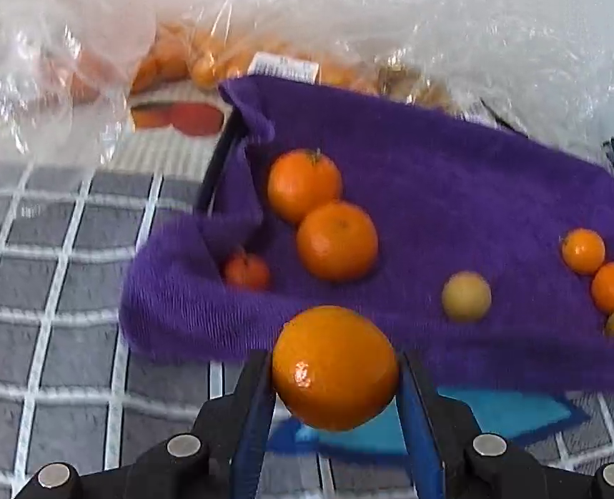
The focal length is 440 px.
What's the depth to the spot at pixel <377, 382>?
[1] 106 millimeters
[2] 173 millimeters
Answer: [1]
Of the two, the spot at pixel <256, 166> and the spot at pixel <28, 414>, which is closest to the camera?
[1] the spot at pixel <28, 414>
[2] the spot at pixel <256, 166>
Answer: [1]
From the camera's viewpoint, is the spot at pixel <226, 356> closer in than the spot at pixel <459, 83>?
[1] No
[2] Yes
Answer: [2]
